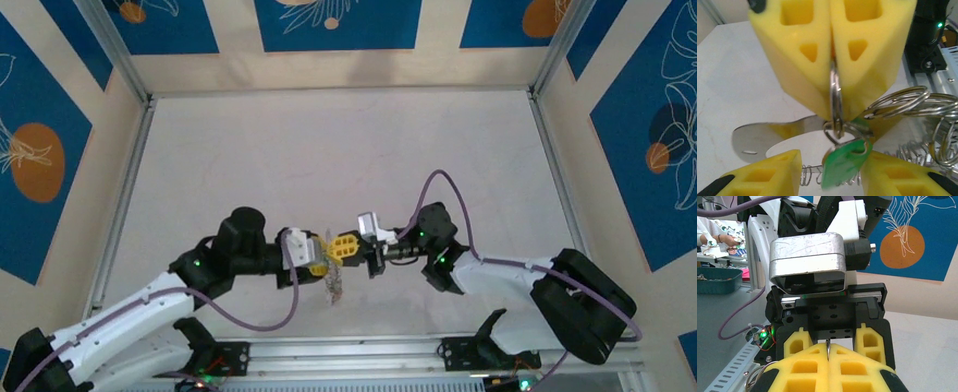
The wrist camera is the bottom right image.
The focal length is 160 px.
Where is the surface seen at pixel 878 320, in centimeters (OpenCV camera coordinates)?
(4.0, 2.0, 12.3)

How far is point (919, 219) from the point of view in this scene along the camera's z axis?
0.555 meters

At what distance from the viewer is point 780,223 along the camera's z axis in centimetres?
24.1

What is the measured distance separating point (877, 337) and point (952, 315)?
2.453 ft

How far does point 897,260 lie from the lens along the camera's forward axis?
2.024ft

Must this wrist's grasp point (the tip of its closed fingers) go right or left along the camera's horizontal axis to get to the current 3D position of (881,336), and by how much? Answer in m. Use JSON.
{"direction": "right", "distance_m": 0.040}

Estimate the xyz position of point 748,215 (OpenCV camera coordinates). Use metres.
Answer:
(-0.187, -0.189, 0.381)

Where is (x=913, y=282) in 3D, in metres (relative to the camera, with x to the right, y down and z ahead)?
(0.350, -0.045, 0.643)

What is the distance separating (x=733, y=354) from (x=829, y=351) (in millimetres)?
386

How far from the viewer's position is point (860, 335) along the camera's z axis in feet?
0.389

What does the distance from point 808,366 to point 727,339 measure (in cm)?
43.7

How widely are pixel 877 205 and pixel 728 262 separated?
1.164m

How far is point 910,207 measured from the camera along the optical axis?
546 millimetres

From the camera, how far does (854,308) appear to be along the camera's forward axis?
0.133 m

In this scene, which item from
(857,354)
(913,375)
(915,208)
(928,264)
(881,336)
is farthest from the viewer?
(928,264)

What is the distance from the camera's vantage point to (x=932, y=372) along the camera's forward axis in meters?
0.370

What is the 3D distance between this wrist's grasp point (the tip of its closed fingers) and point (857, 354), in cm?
2.3

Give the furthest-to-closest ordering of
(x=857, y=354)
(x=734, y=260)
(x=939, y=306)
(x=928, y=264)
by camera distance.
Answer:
(x=734, y=260) > (x=939, y=306) > (x=928, y=264) > (x=857, y=354)

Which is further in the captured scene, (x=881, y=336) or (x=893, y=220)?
(x=893, y=220)

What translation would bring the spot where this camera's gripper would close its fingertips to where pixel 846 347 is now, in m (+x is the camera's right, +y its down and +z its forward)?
(0.051, 0.109, 0.334)

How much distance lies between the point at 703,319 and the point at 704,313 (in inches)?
1.63

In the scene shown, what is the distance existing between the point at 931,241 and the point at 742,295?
0.756 meters

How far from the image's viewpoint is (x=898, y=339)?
1.556 ft

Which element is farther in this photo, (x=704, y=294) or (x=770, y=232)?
(x=704, y=294)

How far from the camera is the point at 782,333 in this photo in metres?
0.126

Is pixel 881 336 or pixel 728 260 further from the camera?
pixel 728 260

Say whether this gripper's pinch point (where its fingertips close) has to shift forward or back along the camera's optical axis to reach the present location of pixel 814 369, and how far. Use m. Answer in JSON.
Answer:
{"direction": "back", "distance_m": 0.022}
